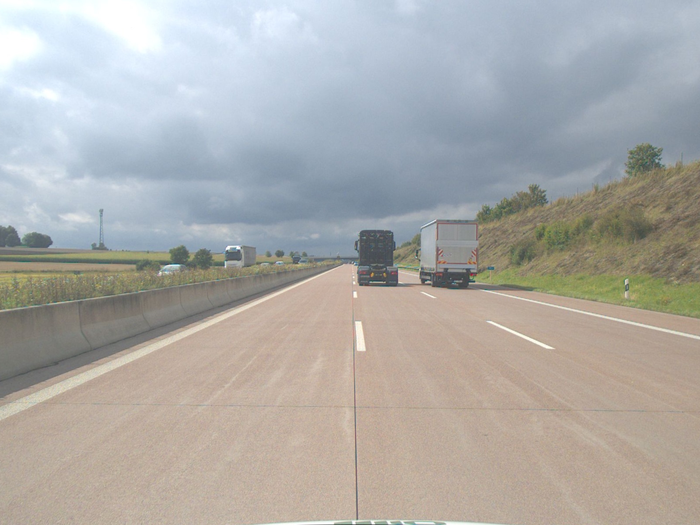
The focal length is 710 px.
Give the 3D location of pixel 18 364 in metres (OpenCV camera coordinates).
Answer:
(-4.38, 1.28, 9.36)

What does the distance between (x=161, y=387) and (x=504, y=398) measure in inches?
159

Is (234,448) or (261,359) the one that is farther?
(261,359)

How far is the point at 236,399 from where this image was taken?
7.86 meters

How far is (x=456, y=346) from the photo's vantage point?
12935 millimetres

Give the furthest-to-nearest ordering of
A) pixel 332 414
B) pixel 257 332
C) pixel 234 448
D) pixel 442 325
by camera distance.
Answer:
pixel 442 325, pixel 257 332, pixel 332 414, pixel 234 448

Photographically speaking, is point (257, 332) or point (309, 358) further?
point (257, 332)

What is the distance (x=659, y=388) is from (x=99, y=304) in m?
9.26

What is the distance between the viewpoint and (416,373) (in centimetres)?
974

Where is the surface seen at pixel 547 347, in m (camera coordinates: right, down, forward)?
(3.62, 1.48, 12.92)

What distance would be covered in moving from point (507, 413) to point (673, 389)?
114 inches

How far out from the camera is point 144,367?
10.1m

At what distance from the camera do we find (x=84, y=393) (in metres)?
8.17

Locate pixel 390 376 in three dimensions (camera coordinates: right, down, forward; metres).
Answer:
(0.53, 1.46, 9.46)

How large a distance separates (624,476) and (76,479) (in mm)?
3912

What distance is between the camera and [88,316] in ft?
39.8

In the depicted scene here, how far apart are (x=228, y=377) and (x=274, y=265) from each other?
3429cm

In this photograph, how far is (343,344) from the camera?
13.1 metres

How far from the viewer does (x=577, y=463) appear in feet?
18.2

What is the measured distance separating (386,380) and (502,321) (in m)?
9.87

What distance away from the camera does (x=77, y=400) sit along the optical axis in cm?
759

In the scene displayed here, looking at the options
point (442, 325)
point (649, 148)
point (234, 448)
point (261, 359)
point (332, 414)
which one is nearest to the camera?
point (234, 448)

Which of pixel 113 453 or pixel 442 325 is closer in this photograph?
pixel 113 453
